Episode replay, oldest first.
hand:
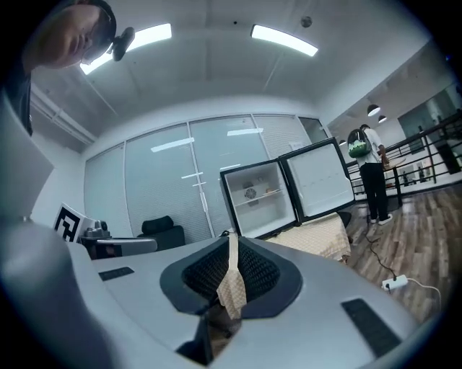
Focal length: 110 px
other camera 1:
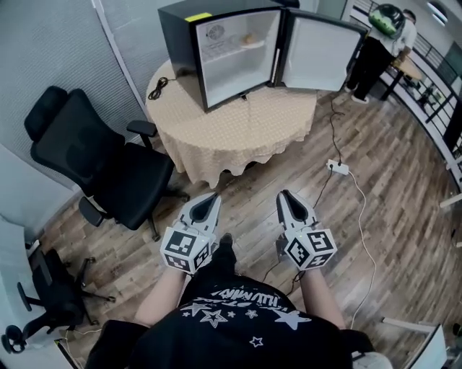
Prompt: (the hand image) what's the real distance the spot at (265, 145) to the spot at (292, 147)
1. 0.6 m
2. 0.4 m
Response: 1.

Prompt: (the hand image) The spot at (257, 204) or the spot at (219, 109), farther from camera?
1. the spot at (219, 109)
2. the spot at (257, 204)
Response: 1.

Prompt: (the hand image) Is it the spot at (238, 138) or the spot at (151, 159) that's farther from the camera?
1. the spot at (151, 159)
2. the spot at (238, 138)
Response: 2.

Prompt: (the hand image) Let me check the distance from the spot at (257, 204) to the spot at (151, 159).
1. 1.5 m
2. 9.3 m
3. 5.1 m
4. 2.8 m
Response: 1.

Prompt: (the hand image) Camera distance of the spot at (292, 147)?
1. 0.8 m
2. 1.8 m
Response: 2.

